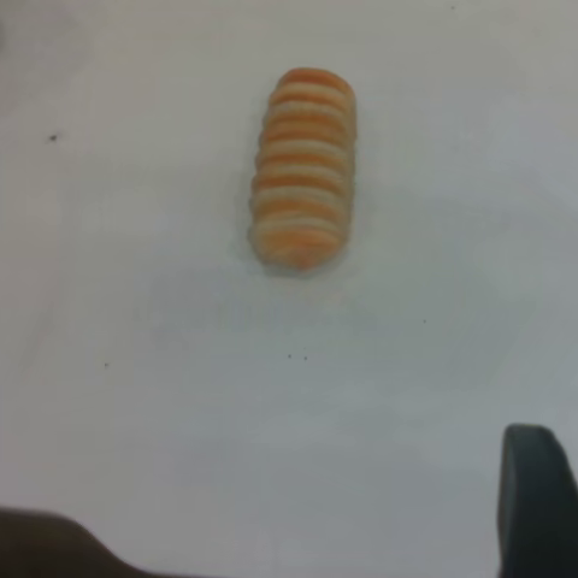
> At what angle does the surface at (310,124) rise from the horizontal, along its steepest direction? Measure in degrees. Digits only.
3
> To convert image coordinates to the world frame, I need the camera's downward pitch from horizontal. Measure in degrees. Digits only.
64
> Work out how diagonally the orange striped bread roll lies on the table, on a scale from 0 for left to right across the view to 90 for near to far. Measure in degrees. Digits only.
85
